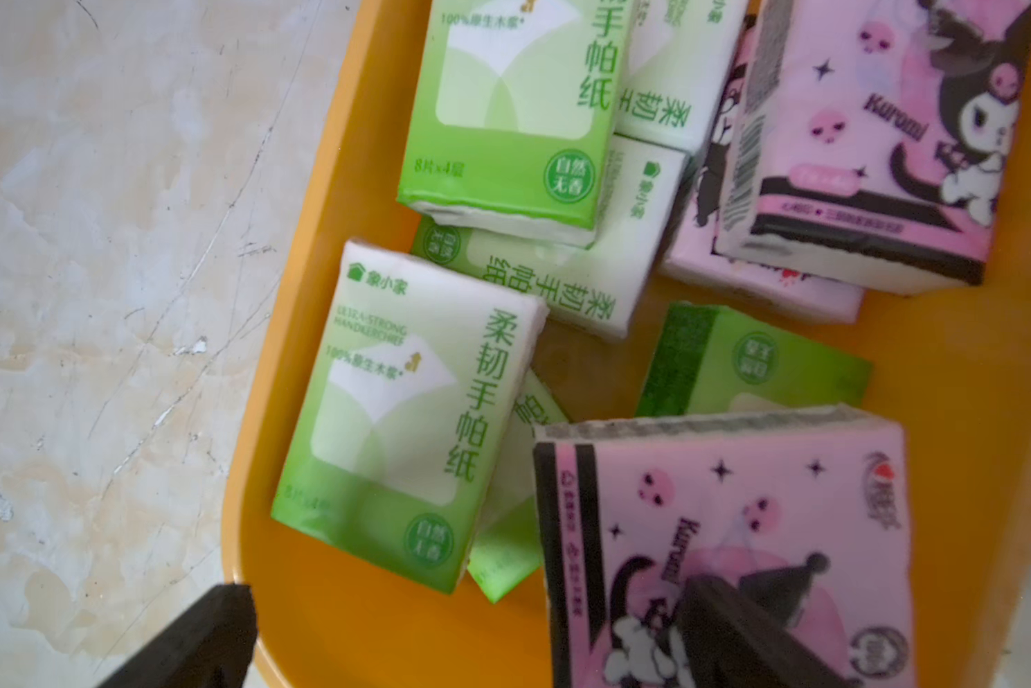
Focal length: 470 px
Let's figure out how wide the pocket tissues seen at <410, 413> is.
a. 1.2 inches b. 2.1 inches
b. 2.1 inches
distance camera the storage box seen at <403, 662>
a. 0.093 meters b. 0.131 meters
b. 0.131 meters
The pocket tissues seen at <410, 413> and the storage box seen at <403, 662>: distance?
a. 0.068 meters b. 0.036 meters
a. 0.068 meters
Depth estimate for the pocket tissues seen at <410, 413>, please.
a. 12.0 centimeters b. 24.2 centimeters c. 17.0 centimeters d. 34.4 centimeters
a. 12.0 centimeters
